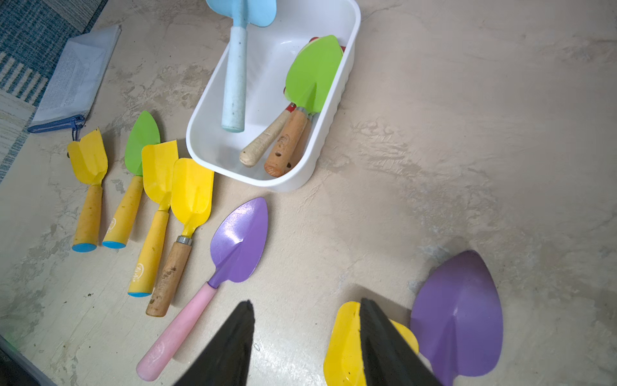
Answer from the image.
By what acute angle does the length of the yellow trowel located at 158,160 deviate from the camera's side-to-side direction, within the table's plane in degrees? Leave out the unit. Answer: 86
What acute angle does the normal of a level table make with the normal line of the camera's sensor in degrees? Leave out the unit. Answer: 21
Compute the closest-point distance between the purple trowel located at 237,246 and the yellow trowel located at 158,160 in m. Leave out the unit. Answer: 0.05
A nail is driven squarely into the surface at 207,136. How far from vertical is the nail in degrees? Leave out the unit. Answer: 66
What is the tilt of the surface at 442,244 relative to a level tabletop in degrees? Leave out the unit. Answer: 0
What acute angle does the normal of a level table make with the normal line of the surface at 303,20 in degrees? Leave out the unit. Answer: 86
